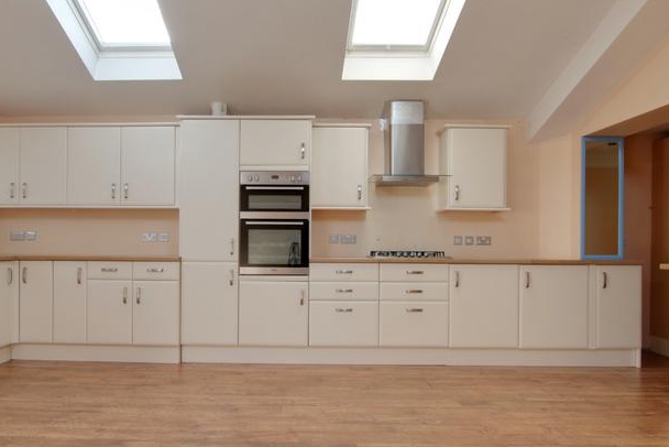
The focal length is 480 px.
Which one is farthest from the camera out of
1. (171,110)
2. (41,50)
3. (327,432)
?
(171,110)

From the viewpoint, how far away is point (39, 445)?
7.33 feet

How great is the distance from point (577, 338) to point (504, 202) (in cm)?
133

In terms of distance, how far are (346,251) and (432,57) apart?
1932 mm

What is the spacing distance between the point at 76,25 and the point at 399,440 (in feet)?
13.1

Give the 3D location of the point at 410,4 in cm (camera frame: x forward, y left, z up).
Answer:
(429, -61, 184)

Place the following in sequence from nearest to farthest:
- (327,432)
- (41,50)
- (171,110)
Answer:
(327,432) → (41,50) → (171,110)

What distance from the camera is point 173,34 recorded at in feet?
12.5

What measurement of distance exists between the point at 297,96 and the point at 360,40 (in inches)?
29.0

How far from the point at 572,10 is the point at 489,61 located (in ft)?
2.19

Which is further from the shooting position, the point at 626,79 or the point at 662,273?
the point at 662,273

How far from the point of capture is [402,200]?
4.94 m

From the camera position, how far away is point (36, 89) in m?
4.27

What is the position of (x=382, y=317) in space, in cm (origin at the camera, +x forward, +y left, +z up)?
(424, -39, -82)

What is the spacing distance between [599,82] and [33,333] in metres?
5.19

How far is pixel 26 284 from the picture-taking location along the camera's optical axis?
12.9 ft

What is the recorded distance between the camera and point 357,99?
467cm

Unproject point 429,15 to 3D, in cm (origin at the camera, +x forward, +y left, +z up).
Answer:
(434, -78, 176)

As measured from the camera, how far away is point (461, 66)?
14.4 feet

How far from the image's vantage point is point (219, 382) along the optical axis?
3.49 m

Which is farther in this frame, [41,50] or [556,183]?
[556,183]

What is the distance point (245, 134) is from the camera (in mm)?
4275
